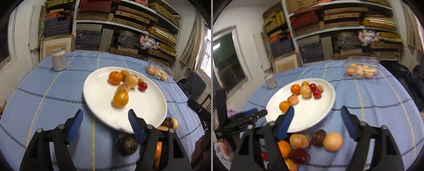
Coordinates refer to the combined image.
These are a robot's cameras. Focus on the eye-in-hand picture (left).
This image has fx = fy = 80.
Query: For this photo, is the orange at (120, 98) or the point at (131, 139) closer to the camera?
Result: The point at (131, 139)
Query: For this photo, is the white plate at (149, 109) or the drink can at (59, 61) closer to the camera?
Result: The white plate
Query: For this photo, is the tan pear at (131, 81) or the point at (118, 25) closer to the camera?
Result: The tan pear at (131, 81)
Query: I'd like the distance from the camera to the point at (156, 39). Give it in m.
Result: Around 1.035 m
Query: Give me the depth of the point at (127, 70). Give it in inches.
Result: Around 12.5 in
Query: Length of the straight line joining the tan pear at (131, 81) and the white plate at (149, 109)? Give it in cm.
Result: Around 10.2 cm
